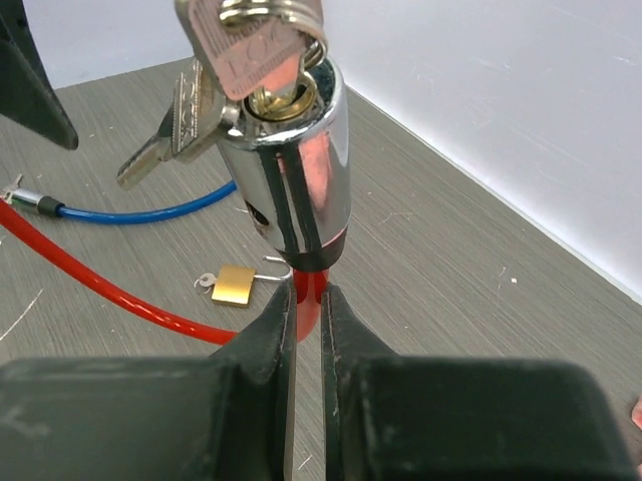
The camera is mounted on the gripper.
How far away from the viewer does the spot at x=190, y=349 sit, in meters?

Around 0.403 meters

Estimate, in the real 3D scene, the distance from the spot at x=58, y=418 to the spot at x=614, y=294. [meters]

Around 0.606 meters

What's the length of the vector from the spot at x=431, y=228 to the spot at x=24, y=99, in meters?

Around 0.453 meters

Please compute the straight-line distance between the spot at x=521, y=132 and the spot at x=213, y=301. [meters]

Around 0.466 meters

How far is the spot at x=24, y=99 from where the picture was taken, in meters?

Around 0.263 meters

What is the distance between the camera and the spot at x=58, y=418, in meters?

Around 0.031 meters

